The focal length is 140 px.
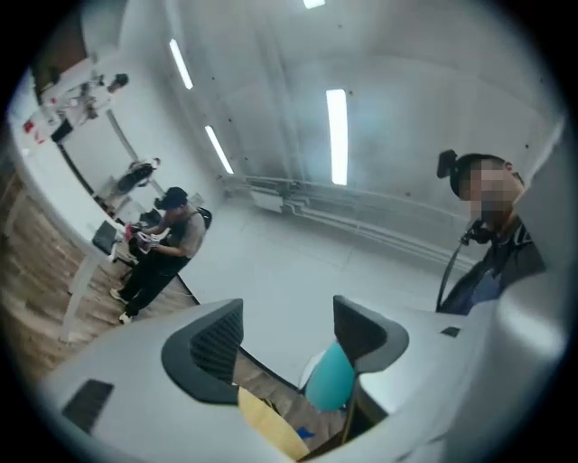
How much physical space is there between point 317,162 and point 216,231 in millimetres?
3694

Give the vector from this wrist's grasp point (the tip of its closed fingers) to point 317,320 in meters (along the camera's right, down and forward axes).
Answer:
(0.508, 1.601, 2.044)

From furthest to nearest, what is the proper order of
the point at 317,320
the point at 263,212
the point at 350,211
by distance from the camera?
the point at 263,212
the point at 350,211
the point at 317,320

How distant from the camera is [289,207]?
360.5 cm

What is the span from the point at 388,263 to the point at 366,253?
0.525 m

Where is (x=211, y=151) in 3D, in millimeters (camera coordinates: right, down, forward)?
(-2516, -2527, 3772)

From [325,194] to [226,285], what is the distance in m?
3.266

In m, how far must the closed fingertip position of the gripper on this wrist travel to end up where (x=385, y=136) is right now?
2.948

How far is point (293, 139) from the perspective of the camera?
102.24 inches

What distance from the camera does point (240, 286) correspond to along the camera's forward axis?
9.424ft

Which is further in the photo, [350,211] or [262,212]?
[262,212]

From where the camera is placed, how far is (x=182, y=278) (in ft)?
10.997

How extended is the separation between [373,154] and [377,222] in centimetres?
150.8

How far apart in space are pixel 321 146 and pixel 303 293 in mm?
2982

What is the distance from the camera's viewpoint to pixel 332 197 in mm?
3152

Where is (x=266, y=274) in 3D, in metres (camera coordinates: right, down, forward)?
(-0.486, 1.022, 2.925)

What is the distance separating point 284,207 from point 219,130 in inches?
110.54

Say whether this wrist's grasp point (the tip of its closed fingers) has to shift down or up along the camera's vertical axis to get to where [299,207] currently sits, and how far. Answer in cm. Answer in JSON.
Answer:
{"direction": "up", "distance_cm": 55.3}

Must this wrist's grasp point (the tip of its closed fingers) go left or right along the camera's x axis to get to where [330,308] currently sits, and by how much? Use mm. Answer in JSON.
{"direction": "right", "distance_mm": 749}

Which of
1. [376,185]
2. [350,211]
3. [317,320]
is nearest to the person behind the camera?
[317,320]

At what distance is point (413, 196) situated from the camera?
7.634 ft

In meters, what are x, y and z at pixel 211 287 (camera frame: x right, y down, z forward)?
(-1.922, 1.465, 2.995)

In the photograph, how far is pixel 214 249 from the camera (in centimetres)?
375.4

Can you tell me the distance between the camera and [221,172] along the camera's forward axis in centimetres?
441.6

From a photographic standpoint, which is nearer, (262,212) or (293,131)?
(293,131)

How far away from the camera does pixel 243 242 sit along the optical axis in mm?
3647

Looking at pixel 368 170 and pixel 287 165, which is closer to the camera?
pixel 368 170
